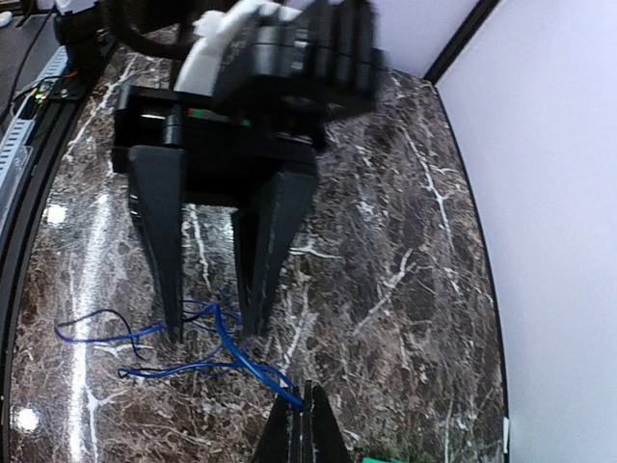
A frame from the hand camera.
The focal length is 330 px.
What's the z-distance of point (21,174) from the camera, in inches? Around 13.8 in.
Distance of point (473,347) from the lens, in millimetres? I'd say 448 mm.
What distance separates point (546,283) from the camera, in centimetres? About 42.4 cm from the camera.
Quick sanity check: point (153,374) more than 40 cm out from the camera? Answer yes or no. no
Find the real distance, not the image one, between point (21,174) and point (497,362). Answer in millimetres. The distance is about 788 mm.
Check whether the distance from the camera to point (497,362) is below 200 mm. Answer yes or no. no
